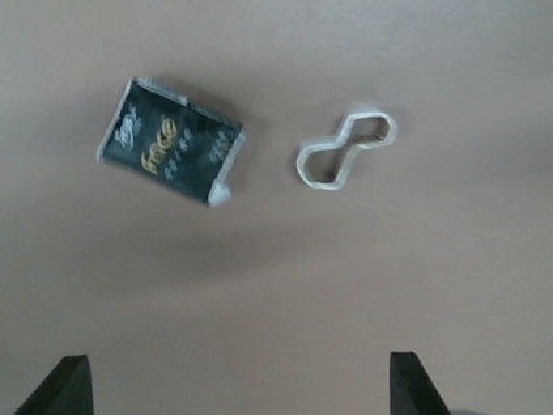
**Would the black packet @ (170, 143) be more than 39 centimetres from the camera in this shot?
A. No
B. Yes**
A

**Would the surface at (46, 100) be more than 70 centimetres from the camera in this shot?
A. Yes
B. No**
B

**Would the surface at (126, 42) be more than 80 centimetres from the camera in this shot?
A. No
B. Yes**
A

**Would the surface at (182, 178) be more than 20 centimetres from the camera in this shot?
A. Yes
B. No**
A

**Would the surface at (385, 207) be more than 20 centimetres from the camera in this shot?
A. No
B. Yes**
B

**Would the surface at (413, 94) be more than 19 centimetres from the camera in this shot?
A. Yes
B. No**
A

